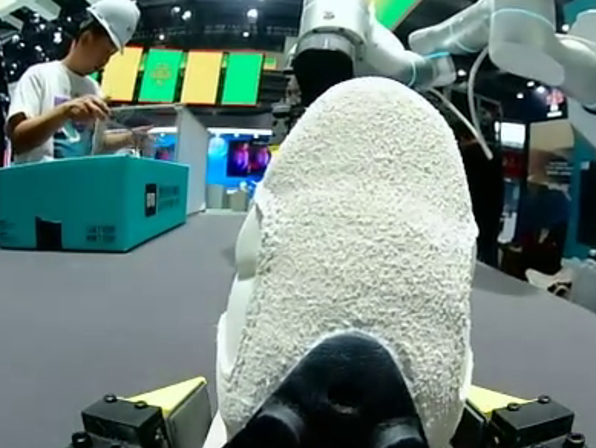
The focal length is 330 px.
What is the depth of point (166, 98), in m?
4.534
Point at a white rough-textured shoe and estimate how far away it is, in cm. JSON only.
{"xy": [347, 319], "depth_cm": 6.3}
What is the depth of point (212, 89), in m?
4.726
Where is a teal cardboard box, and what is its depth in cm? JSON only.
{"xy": [101, 201], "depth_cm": 36.1}
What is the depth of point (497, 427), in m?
0.069
